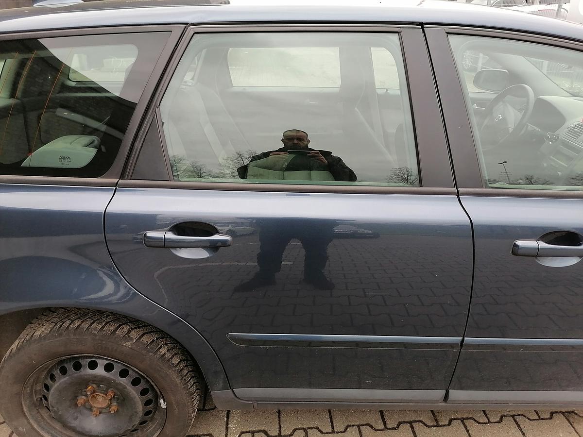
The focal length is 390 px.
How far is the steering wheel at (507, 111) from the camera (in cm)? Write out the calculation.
Endpoints: (533, 90), (481, 143)
Physical size ≈ 29.8 cm
Size in the image = √((533 − 481)² + (143 − 90)²) = 74 px
Distance from the camera = focal length × physical size ÷ size in the image = 390 × 29.8 ÷ 74 = 157.1 cm
